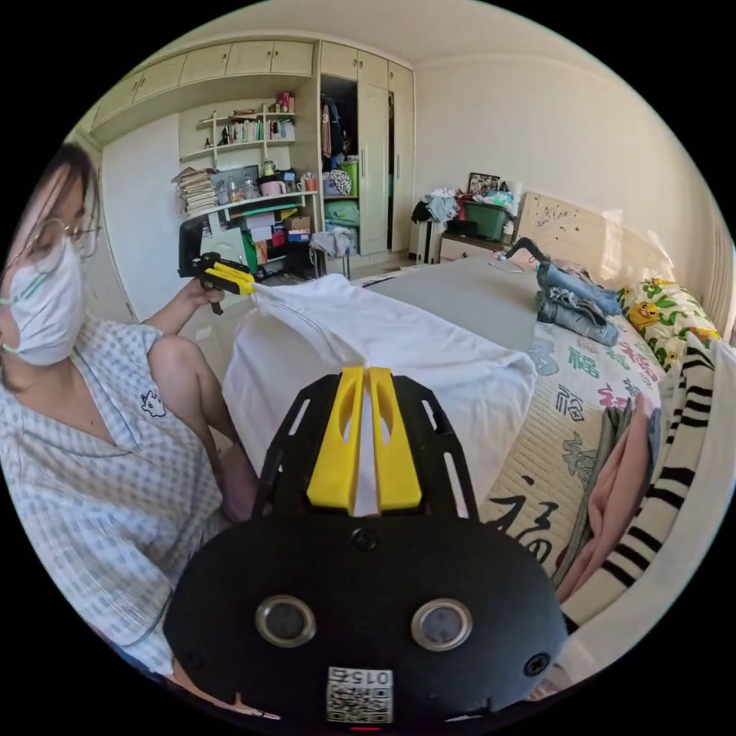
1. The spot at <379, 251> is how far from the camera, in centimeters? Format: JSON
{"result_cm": 257}
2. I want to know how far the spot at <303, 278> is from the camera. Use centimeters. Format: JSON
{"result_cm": 213}
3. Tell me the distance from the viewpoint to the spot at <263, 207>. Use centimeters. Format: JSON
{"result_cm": 161}
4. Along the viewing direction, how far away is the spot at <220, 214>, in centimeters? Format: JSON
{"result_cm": 135}
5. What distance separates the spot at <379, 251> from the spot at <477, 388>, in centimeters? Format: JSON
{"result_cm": 276}
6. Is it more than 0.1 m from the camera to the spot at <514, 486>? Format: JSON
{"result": true}
